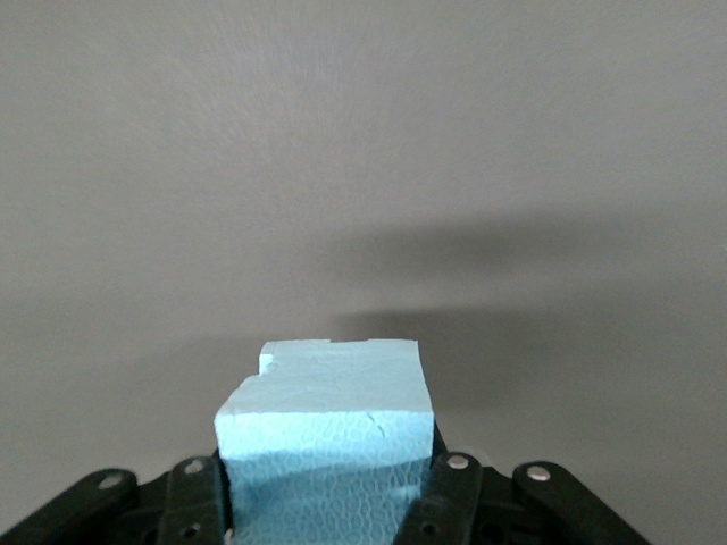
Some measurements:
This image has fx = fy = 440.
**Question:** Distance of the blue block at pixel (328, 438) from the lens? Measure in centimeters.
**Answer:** 11.9 cm, roughly.

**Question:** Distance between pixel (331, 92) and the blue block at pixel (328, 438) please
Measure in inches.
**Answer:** That's roughly 7.1 in.

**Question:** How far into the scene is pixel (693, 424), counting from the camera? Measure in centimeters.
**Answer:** That's 27.0 cm.

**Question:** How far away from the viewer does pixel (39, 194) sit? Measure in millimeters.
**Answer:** I'd estimate 245 mm.

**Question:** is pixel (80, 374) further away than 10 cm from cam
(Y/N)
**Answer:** Y.

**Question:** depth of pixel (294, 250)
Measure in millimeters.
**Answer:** About 250 mm from the camera.

